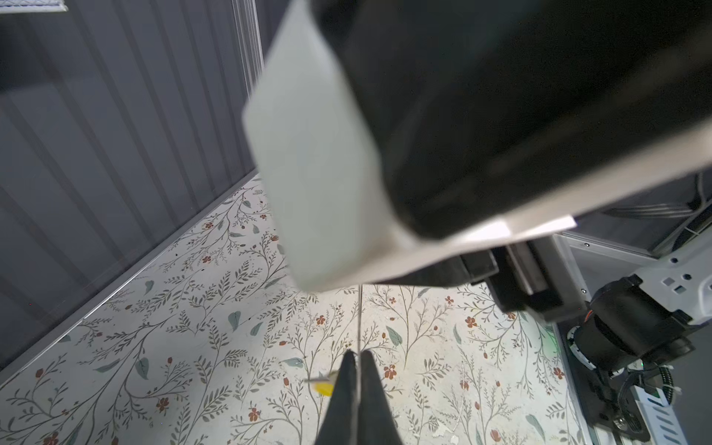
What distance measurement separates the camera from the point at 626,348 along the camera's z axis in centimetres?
33.3

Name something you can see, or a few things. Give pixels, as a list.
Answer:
- flat dark grey oval keyring (360, 320)

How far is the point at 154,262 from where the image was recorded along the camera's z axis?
45.8 centimetres

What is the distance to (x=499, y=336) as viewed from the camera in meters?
0.405

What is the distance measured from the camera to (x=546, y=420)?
0.327 meters

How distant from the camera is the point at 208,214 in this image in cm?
56.3

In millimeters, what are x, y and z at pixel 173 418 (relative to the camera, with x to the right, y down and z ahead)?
(-220, 220, 300)

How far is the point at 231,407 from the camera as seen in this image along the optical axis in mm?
312

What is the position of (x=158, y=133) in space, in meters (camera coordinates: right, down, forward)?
(-0.363, -0.153, 0.458)

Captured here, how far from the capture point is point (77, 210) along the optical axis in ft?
1.226

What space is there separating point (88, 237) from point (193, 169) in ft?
0.695

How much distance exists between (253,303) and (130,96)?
0.370 meters

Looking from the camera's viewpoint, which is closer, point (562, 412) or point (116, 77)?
point (562, 412)

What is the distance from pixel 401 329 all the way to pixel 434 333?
54 mm

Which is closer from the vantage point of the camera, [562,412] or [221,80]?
[562,412]

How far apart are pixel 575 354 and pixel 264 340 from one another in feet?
1.557

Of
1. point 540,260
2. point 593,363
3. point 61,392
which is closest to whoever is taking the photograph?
point 540,260

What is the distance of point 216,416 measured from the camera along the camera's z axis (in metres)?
0.305
